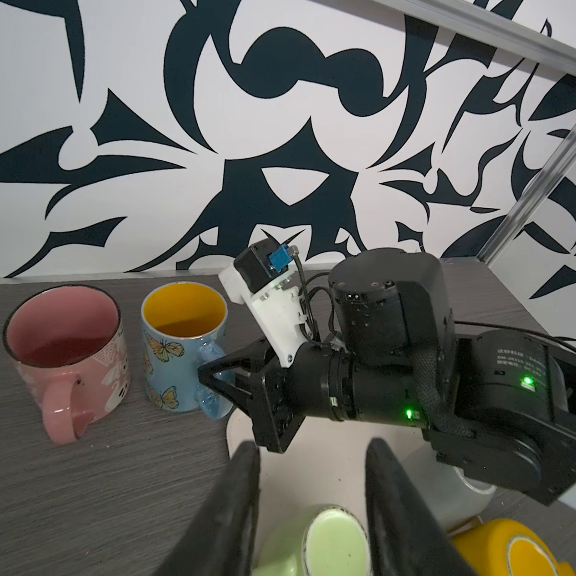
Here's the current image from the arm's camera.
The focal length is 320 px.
Query: If you index the photo as a matrix with rows counted from the top, does the light green mug at [330, 543] sit in a later row than the upright pink mug at [66, 339]?
Result: yes
Query: Moving rightward in the image from the upright pink mug at [66, 339], is the gripper heading toward or away from the light green mug at [330, 543]?
Result: toward
Query: If you faced the camera, which of your ears, left or right, would be nearer to the upright pink mug at [66, 339]?
Result: right
